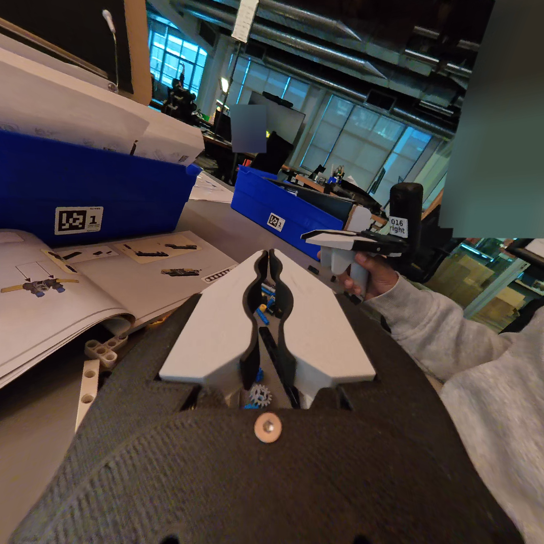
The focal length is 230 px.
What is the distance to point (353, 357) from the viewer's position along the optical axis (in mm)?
70

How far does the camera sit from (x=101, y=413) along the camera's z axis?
56 mm

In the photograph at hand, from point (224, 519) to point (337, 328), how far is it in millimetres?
56

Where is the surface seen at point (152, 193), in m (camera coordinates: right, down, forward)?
(-0.144, -0.094, 0.275)

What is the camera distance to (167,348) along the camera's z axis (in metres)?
0.072

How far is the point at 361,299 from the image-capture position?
0.393 metres

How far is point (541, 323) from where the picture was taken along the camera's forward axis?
0.772 feet

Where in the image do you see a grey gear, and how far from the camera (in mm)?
(260,394), 179 mm

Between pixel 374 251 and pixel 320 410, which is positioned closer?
pixel 320 410

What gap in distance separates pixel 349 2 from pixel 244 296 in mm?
5412

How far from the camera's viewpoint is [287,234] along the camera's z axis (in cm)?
53.2

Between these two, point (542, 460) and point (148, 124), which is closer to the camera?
point (542, 460)

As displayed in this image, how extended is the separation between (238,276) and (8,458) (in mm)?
135

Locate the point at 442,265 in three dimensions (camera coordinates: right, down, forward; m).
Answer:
(2.871, -0.103, 3.845)

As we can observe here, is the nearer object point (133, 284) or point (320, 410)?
point (320, 410)

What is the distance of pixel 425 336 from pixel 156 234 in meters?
0.417

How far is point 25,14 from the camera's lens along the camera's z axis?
252 millimetres

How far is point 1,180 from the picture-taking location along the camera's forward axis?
0.533 ft
